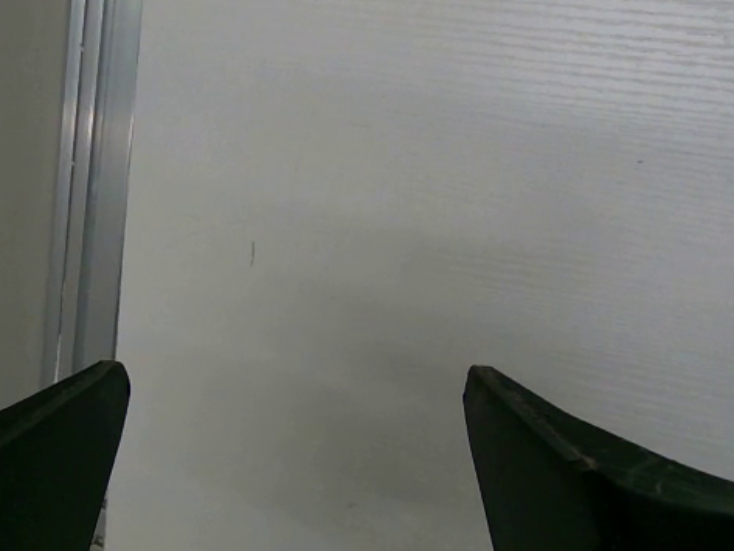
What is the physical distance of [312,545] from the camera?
327 mm

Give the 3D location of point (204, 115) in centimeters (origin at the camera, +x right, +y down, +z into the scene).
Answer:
(-8.4, -8.3, 31.3)

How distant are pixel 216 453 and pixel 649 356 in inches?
8.95

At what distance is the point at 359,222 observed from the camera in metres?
0.297

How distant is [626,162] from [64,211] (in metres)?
0.318

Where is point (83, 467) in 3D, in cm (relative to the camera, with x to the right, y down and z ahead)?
(-5.8, 3.9, 11.7)

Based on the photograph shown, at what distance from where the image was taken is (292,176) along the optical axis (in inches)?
11.94

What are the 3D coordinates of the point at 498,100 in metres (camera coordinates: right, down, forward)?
(0.057, -0.076, 0.273)

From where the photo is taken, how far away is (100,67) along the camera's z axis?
0.350m

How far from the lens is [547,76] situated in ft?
0.876

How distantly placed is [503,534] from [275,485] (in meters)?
0.233

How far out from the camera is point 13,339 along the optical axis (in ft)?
1.262

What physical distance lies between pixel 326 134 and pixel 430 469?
0.172 m

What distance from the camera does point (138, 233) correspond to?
33.3 cm

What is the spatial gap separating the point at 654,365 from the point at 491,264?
81 mm

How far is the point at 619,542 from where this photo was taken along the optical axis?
0.074 metres

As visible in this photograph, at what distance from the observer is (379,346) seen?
11.89 inches

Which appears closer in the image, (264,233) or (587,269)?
(587,269)

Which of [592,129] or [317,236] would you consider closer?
[592,129]

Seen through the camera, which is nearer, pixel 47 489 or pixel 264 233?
pixel 47 489

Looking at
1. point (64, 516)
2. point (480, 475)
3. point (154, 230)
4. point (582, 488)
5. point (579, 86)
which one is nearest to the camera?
point (582, 488)

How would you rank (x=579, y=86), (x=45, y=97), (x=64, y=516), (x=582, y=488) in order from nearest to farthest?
(x=582, y=488)
(x=64, y=516)
(x=579, y=86)
(x=45, y=97)

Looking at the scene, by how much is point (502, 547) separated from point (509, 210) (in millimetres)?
182
